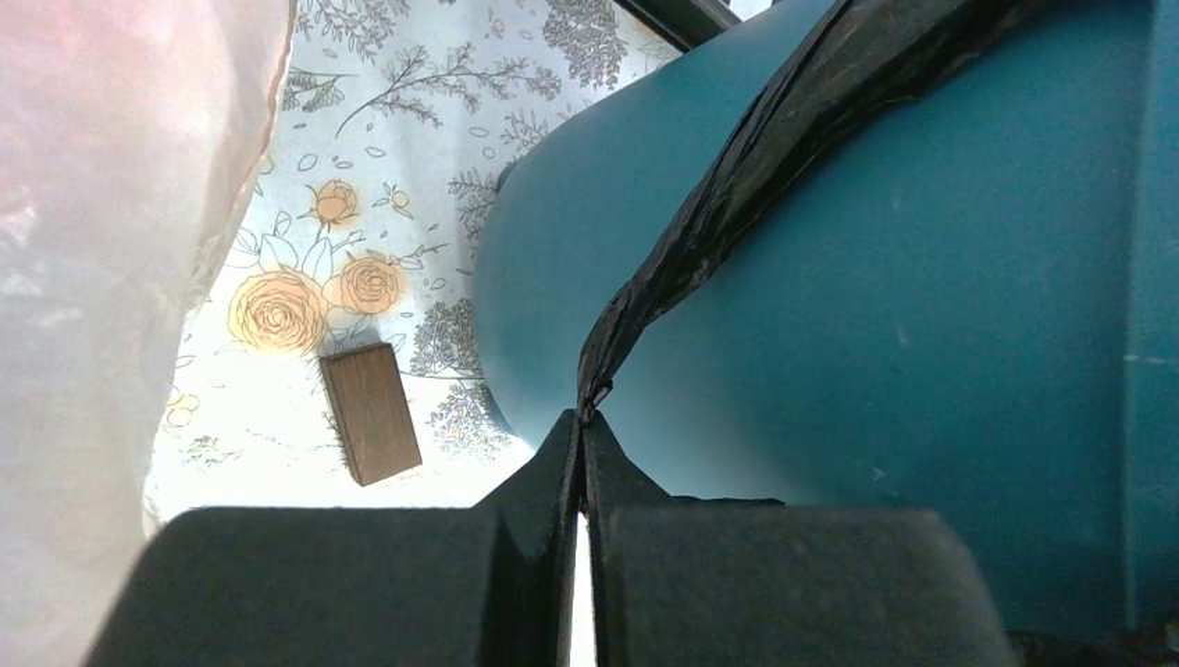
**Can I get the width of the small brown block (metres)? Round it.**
Around 0.03 m, I'd say.

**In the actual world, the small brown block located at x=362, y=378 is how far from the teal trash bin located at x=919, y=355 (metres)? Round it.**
Approximately 0.23 m.

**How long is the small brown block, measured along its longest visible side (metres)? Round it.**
I'd say 0.06 m.

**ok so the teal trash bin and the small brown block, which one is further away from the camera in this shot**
The small brown block is the farther one.

